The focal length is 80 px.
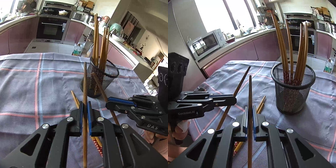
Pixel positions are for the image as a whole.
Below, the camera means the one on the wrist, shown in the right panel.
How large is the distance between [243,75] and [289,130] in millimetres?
311

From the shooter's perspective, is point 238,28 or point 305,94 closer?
point 305,94

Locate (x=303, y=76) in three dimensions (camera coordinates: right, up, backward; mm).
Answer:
(109, 18, -142)

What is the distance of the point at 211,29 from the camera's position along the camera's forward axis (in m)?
1.037

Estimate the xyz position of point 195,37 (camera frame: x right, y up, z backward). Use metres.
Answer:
(-0.839, 0.736, -0.809)

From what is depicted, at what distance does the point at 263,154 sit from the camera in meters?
0.115

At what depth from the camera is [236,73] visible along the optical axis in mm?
377

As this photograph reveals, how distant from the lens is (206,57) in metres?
0.630

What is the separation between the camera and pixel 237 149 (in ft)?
0.432

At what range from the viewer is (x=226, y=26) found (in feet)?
4.117

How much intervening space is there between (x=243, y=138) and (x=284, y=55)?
0.551 ft

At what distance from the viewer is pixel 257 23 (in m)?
1.724

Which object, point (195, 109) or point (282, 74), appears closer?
point (195, 109)

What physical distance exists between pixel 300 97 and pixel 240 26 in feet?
5.547

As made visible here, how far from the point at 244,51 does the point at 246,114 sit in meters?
0.927

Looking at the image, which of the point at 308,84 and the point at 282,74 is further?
the point at 282,74

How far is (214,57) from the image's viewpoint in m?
0.656
